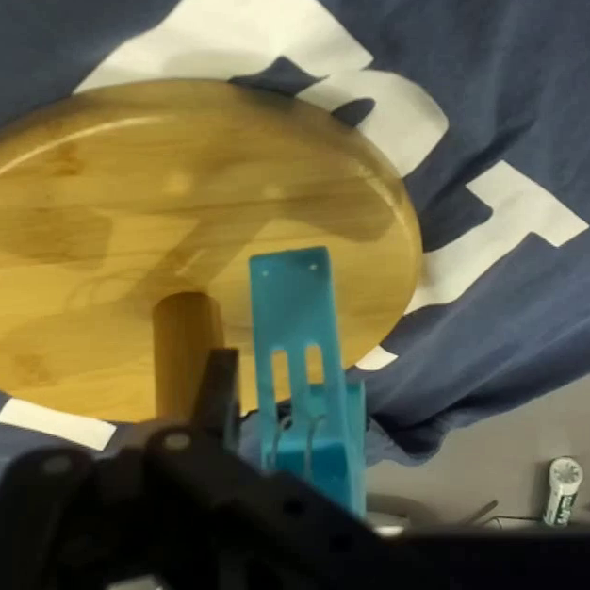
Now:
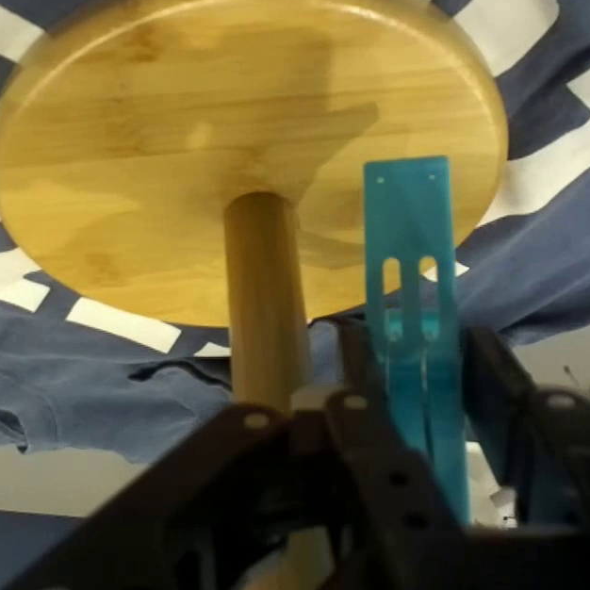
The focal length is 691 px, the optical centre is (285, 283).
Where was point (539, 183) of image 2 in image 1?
[454, 274]
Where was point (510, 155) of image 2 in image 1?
[424, 249]
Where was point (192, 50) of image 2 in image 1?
[108, 164]
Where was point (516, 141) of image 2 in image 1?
[427, 236]
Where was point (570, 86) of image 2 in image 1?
[469, 187]
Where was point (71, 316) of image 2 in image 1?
[1, 417]
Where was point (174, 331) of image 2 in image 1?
[109, 428]
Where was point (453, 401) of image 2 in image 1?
moved
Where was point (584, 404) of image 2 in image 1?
on the gripper
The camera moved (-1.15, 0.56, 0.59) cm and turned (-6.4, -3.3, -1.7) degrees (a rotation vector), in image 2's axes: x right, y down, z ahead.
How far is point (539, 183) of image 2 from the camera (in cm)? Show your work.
Match in image 1: (454, 274)
Lens distortion: small
Without the rotation = (454, 274) rotated by (6.4, 3.3, 1.7) degrees = (500, 201)
Parallax in x = 500 - 539 = -39 px
Pixels from centre = 500 - 285 = 215 px
Depth = (focal length * move right - pixels from centre * move ahead) / parallax = (691 * (-1.15) - 215 * 0.59) / (-39) = (-794.65 - 126.85) / (-39) = -921.5 / (-39) = 23.6 cm
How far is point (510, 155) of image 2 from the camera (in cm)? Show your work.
Match in image 1: (424, 249)
Lens distortion: small
Without the rotation = (424, 249) rotated by (6.4, 3.3, 1.7) degrees = (470, 175)
Parallax in x = 470 - 510 = -40 px
Pixels from centre = 470 - 285 = 185 px
Depth = (focal length * move right - pixels from centre * move ahead) / parallax = (691 * (-1.15) - 185 * 0.59) / (-40) = (-794.65 - 109.15) / (-40) = -903.8 / (-40) = 22.6 cm
